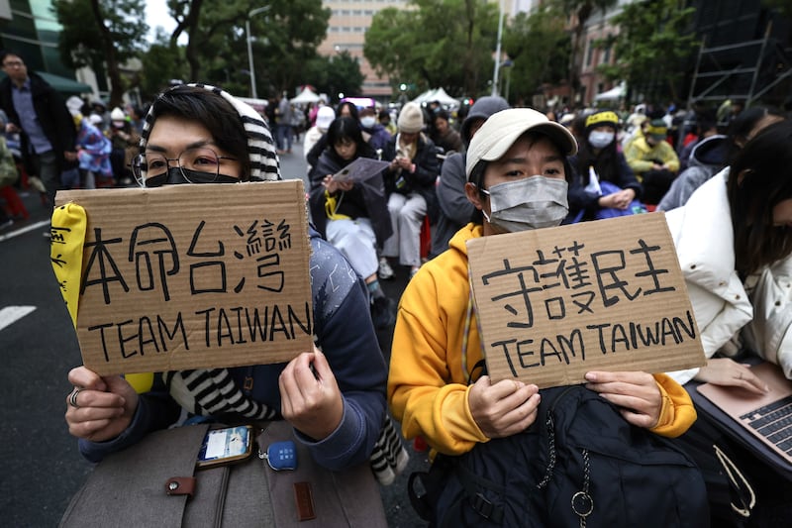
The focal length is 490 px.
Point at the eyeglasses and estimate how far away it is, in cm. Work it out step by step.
Pixel: (186, 162)
Edge pixels: (132, 170), (237, 159)
Size in pixels = sqrt((237 - 132)**2 + (170 - 159)**2) = 106 px
True size ~ 15.4 cm
Distance from the camera = focal length * true size / size in pixels = 490 * 15.4 / 106 = 71.2 cm
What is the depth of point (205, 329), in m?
0.622
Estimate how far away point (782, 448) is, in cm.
82.9
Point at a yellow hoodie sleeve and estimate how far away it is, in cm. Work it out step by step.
Pixel: (673, 408)
Edge pixels: (667, 375), (676, 436)
Size in pixels = sqrt((676 - 667)**2 + (436 - 375)**2) = 62 px
True size ~ 8.9 cm
Distance from the camera = focal length * true size / size in pixels = 490 * 8.9 / 62 = 70.3 cm
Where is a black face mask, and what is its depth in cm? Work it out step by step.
Pixel: (192, 176)
Edge pixels: (146, 180), (239, 178)
Size in pixels = sqrt((239 - 146)**2 + (180 - 178)**2) = 93 px
True size ~ 13.3 cm
Distance from the camera = focal length * true size / size in pixels = 490 * 13.3 / 93 = 70.1 cm
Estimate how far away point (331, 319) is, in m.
0.742
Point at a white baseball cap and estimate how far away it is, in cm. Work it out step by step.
Pixel: (512, 132)
Edge pixels: (467, 147), (565, 127)
Size in pixels = sqrt((565 - 467)**2 + (147 - 127)**2) = 100 px
True size ~ 16.3 cm
Distance from the camera = focal length * true size / size in pixels = 490 * 16.3 / 100 = 79.9 cm
